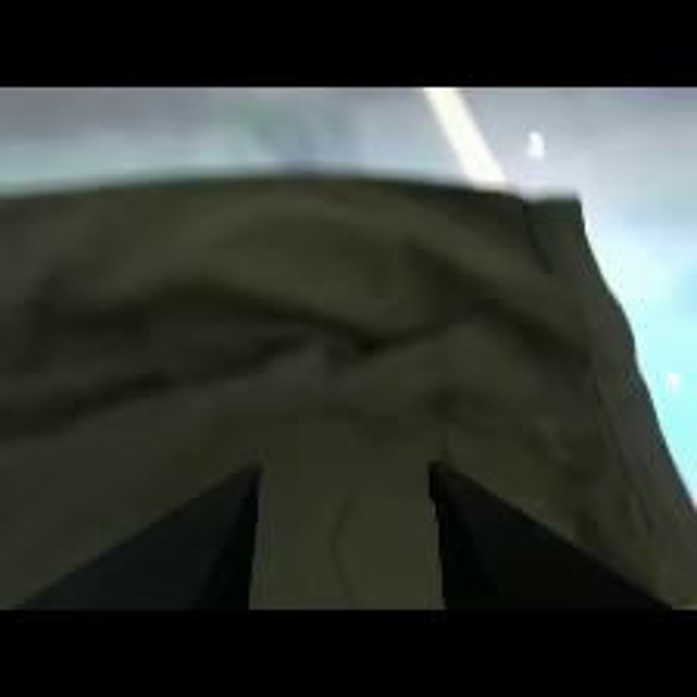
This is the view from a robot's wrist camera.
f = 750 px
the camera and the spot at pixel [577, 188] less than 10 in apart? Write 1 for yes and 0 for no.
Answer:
0
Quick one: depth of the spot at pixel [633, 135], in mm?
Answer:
610 mm, roughly.
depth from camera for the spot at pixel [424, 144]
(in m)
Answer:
0.547 m, roughly.
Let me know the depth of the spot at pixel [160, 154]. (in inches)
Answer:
The camera is 19.0 in from the spot at pixel [160, 154].
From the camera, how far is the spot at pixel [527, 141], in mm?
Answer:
The camera is 576 mm from the spot at pixel [527, 141].
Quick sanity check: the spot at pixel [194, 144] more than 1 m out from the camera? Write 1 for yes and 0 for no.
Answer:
0
